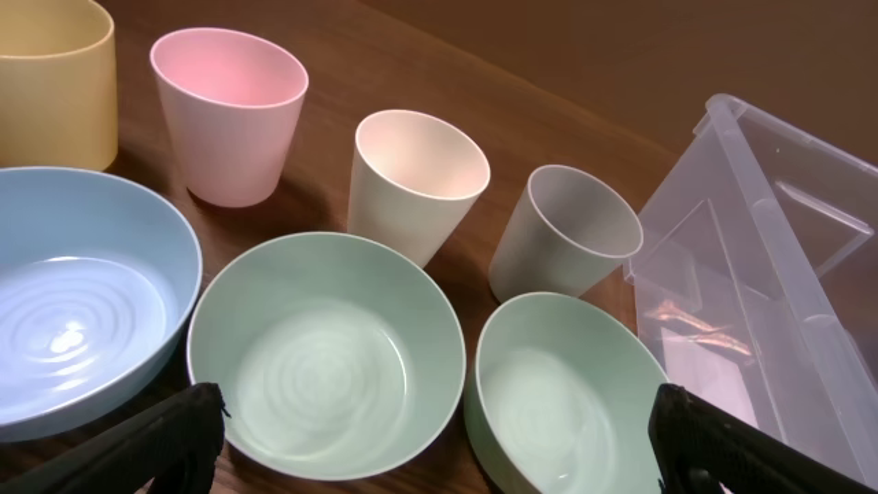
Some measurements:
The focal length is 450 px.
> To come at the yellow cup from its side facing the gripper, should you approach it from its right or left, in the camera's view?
right
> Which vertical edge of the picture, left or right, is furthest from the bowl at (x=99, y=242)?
right
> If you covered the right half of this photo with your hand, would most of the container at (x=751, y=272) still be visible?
no
